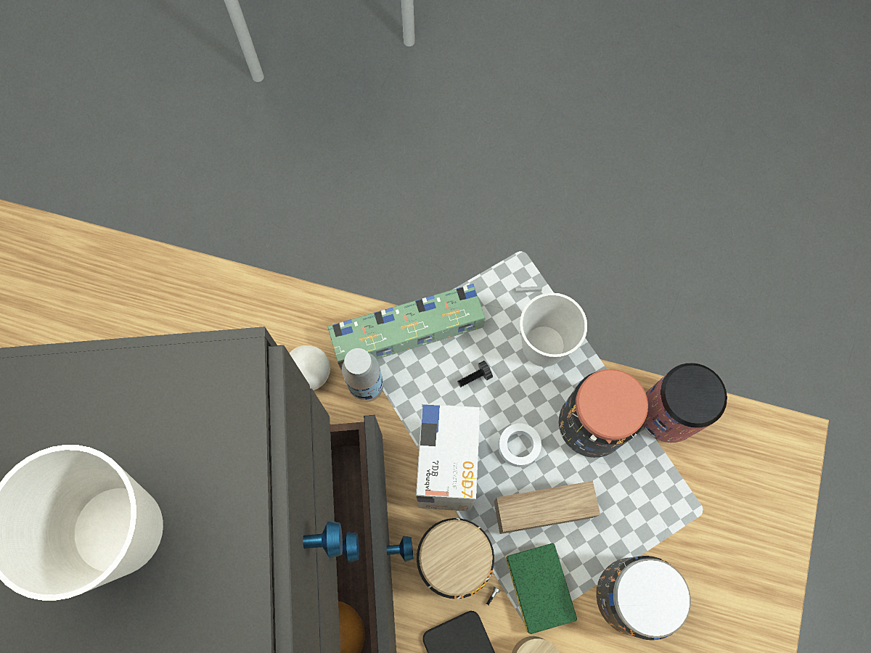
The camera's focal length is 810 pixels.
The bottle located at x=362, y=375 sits 916 millimeters from the camera.
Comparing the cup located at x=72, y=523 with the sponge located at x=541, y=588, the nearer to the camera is the cup.
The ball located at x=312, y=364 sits 975 millimeters from the camera.
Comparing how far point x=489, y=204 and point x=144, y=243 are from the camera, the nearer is point x=144, y=243.
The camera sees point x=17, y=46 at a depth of 2007 millimeters.
